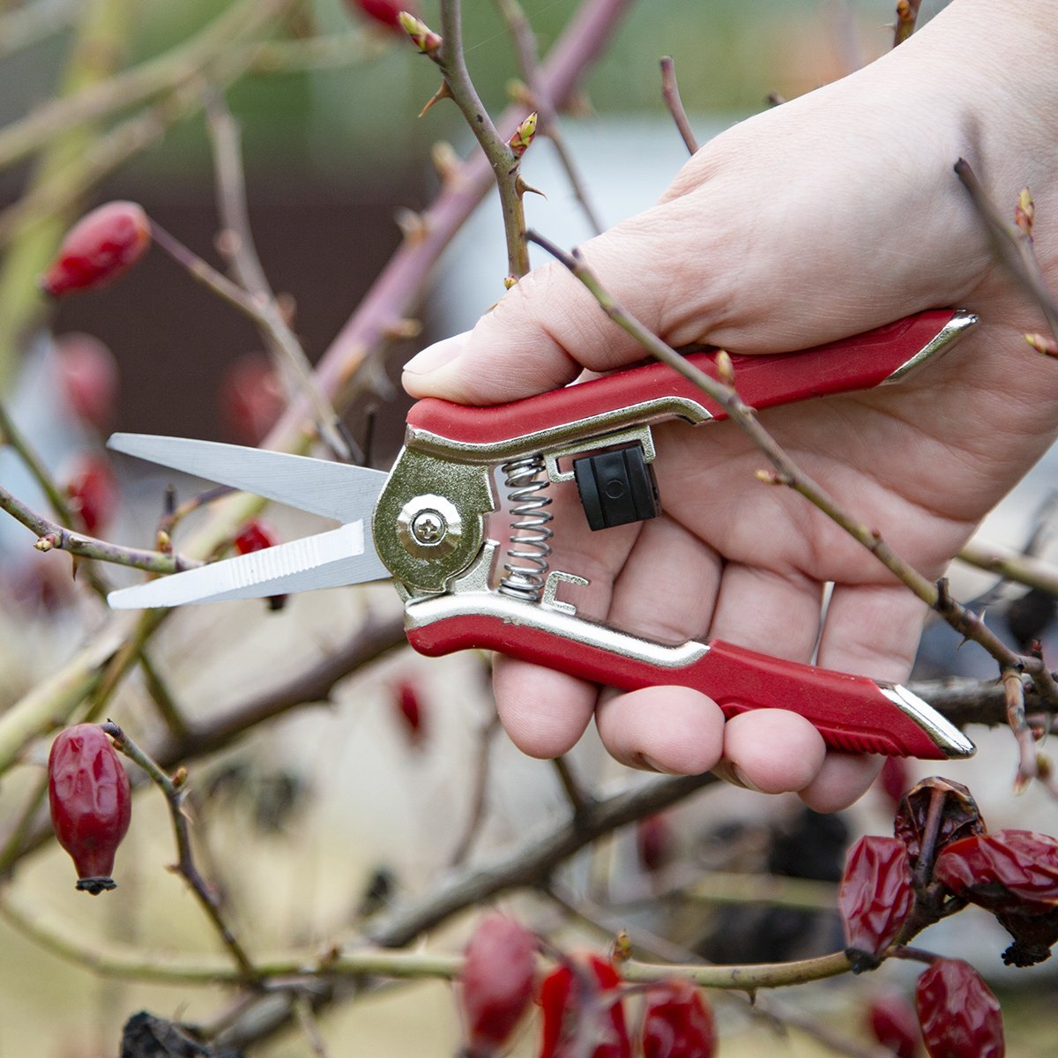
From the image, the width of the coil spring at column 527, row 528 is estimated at 8 mm.
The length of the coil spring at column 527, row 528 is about 29 mm.
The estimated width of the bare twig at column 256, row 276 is 6 mm.
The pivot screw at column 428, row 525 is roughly 13 mm across.
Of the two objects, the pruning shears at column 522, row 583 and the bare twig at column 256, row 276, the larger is the pruning shears.
